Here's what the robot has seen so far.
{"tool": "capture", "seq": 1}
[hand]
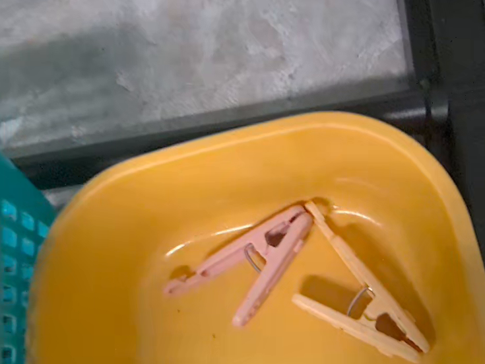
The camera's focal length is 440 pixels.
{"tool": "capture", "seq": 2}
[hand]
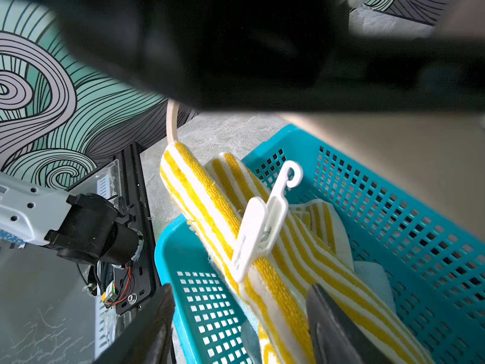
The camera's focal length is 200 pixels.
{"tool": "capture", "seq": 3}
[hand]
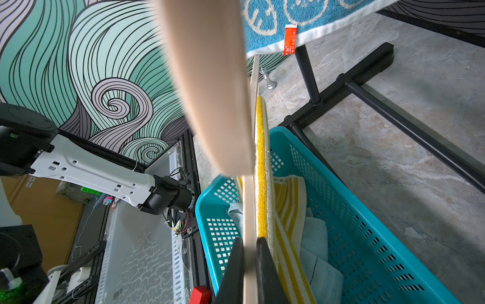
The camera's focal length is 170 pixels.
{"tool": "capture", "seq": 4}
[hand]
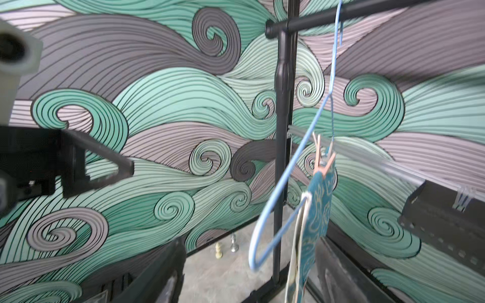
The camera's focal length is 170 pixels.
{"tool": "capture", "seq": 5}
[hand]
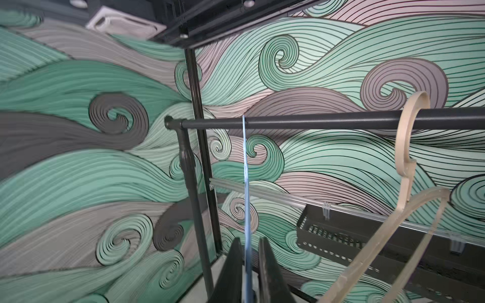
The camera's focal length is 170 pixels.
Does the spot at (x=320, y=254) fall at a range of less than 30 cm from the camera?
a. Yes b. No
b
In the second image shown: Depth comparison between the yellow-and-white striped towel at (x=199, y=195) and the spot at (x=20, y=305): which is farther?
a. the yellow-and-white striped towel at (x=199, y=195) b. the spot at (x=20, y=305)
b
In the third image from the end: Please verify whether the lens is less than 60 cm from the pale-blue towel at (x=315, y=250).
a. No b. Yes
b
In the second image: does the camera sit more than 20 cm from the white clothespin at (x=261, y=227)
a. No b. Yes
a
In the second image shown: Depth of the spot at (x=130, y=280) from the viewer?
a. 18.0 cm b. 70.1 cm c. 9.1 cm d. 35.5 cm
d
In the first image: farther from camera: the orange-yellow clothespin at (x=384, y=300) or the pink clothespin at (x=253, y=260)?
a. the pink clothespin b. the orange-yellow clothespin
a
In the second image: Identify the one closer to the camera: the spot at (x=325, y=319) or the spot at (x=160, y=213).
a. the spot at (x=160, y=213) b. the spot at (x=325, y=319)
b
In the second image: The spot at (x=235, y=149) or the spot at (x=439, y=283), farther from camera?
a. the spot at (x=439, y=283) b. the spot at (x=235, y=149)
b
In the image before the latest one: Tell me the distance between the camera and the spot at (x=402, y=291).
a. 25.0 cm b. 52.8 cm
b
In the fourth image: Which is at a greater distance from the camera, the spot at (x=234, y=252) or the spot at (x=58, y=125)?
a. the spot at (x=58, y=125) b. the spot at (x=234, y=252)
b
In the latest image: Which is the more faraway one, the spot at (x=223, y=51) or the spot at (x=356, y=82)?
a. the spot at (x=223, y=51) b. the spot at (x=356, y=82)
a
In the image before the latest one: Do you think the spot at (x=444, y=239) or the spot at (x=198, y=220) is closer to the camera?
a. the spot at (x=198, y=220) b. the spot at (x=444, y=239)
b
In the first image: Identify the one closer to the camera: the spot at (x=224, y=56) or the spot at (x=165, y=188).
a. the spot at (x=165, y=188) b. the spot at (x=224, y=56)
a
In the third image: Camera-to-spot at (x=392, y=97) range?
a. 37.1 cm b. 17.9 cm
a
